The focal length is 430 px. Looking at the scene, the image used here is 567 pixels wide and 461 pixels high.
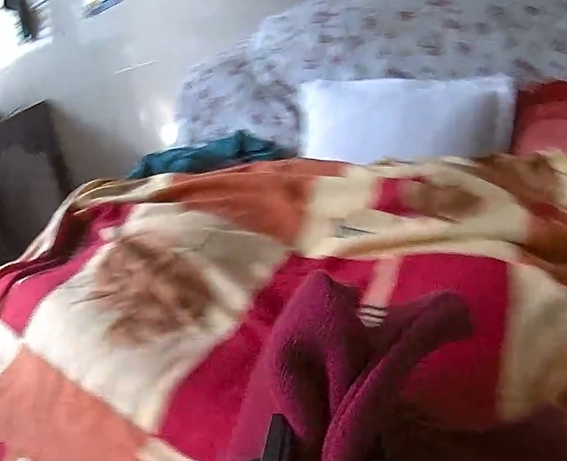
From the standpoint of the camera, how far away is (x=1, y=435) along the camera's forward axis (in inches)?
13.42

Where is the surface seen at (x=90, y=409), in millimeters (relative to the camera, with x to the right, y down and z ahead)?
(-180, 153, 340)

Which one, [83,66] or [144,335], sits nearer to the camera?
[144,335]

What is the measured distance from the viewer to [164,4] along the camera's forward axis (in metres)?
1.272

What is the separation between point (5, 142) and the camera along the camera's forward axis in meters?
1.541

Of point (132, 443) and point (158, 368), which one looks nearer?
point (132, 443)

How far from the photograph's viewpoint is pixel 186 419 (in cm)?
30.2

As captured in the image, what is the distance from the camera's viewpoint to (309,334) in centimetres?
11.5

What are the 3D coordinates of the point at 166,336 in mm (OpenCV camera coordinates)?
(-111, 96, 385)

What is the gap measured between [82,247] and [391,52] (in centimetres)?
67.7

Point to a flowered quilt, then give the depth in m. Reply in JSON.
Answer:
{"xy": [432, 27], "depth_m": 0.765}

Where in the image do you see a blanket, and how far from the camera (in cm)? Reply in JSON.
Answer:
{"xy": [60, 391], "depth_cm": 36.6}

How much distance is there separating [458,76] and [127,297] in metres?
0.703

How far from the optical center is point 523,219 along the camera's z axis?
421mm

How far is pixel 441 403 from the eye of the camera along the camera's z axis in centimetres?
28.3

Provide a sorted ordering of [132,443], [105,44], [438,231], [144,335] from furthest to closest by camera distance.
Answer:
[105,44], [438,231], [144,335], [132,443]

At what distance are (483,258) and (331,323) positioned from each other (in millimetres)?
326

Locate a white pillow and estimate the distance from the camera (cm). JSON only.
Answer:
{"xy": [404, 118], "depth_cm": 73.0}

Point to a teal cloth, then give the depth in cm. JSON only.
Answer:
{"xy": [207, 153], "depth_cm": 90.0}

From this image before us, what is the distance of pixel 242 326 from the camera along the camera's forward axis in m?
0.399

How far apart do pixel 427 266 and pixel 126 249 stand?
353mm
